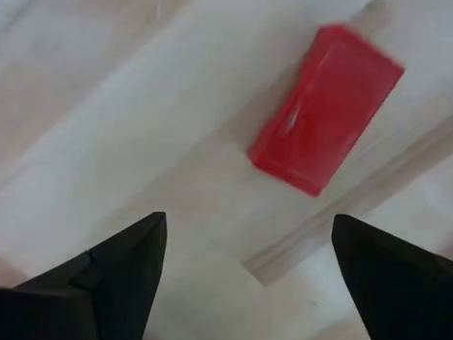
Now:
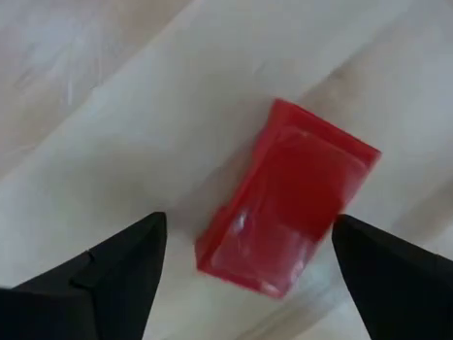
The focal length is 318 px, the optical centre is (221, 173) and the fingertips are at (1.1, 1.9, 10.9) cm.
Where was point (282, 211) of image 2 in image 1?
[324, 115]
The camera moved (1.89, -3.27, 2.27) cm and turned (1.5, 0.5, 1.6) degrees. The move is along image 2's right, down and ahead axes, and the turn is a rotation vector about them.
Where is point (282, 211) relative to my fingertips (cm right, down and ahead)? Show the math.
Match in image 1: (324, 115)
Lens distortion: small
With the camera's turn undone = (324, 115) rotated by (-1.5, -0.5, -1.6) degrees = (319, 121)
Shift in y = 121 − 211 = -90 px
Pixels from centre = 121 − 173 = -52 px
Depth = (focal length × move down − pixels from centre × move ahead) ÷ shift = (318 × (-3.27) − (-52) × 2.27) ÷ (-90) = (-1039.86 − (-118.04)) ÷ (-90) = -921.82 ÷ (-90) = 10.2 cm
Right of the camera = (x − centre x) × depth ÷ focal length = (282 − 221) × 10.2 ÷ 318 = 2.0 cm
Down from the camera = (y − centre y) × depth ÷ focal length = (211 − 173) × 10.2 ÷ 318 = 1.2 cm
Offset = (right, down, depth) − fingertips = (2.0, 1.2, 10.2) − (1.1, 1.9, 10.9) = (0.9, -0.7, -0.7) cm
Is that point where the fingertips would close? yes
